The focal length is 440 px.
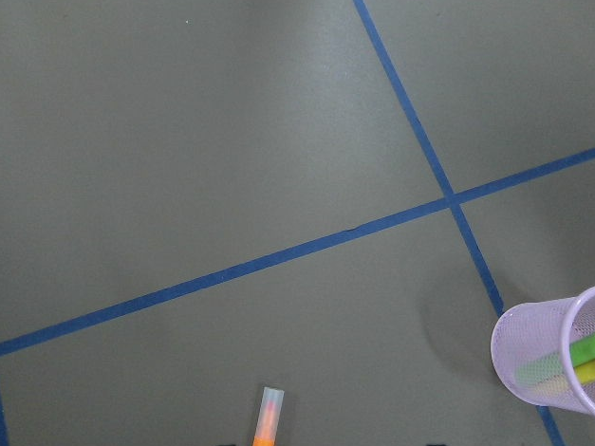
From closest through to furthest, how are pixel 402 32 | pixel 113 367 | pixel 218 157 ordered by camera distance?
1. pixel 113 367
2. pixel 218 157
3. pixel 402 32

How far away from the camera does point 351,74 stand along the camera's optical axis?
1.386 feet

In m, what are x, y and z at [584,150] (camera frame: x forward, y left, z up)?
(0.419, -0.274, 0.070)

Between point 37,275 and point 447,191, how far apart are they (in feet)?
1.168

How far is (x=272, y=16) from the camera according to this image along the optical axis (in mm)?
433

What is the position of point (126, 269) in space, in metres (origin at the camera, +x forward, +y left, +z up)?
(0.362, 0.140, -0.039)

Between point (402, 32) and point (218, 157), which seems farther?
point (402, 32)

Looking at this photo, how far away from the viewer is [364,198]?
0.392 m

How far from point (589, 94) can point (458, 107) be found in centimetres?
13.8

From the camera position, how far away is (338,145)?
0.403m

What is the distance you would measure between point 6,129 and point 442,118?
1.294 feet

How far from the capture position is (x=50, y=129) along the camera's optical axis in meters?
0.388

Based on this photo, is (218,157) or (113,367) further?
(218,157)

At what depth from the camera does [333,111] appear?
41.1 cm

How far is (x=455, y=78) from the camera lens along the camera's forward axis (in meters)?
0.429

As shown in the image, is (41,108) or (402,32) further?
(402,32)

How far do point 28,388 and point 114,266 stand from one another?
0.109 metres

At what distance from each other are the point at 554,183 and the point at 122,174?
39.1 cm

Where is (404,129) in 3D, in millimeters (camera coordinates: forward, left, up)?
(411, -100, 87)

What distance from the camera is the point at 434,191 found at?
39.8cm

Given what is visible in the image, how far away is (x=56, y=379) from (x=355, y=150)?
1.015 feet

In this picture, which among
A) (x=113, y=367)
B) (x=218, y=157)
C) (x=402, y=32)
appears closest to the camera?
(x=113, y=367)

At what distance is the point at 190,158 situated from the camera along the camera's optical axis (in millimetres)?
390
